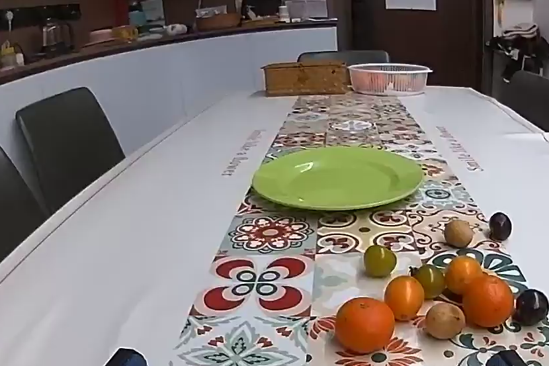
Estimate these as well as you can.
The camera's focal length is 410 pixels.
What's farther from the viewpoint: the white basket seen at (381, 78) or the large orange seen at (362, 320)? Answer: That would be the white basket.
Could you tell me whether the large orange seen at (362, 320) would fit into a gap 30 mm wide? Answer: no
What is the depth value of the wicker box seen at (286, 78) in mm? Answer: Depth: 1202 mm.
